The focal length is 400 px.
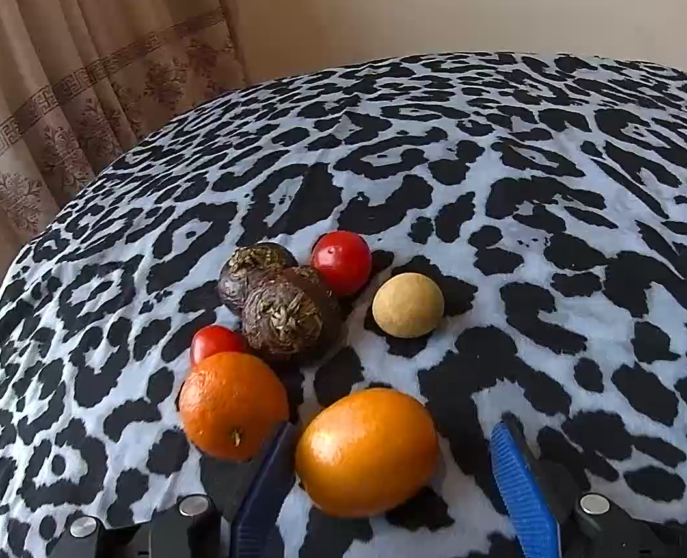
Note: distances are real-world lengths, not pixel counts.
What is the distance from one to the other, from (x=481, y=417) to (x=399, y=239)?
0.103 metres

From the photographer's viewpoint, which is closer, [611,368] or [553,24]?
[611,368]

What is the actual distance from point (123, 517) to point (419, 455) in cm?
13.3

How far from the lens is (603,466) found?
0.325 ft

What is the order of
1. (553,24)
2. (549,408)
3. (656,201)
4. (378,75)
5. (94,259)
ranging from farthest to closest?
(553,24) > (378,75) > (94,259) > (656,201) > (549,408)

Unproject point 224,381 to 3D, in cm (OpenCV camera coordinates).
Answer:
(-4.0, 3.3, 12.6)

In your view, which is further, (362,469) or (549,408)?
(549,408)

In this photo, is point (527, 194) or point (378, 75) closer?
point (527, 194)

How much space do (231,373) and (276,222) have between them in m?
0.129

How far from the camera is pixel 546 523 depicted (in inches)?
2.44

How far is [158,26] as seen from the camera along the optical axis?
2.538ft

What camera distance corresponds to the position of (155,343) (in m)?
0.200

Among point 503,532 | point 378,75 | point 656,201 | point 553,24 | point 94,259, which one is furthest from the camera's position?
point 553,24

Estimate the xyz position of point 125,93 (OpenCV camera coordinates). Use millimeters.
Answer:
(-519, -446, 772)

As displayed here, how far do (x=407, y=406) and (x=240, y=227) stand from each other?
177 millimetres

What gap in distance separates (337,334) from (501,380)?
0.070 meters

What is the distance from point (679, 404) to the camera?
10.2cm

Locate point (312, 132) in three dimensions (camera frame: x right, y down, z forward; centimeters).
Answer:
(-2.8, -12.2, 32.0)

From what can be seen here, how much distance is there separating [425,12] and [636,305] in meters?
1.070

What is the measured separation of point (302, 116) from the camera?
357mm

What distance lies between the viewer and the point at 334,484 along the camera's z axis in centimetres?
10.0

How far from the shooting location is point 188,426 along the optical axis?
0.126 m

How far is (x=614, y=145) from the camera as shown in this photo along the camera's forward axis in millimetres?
212
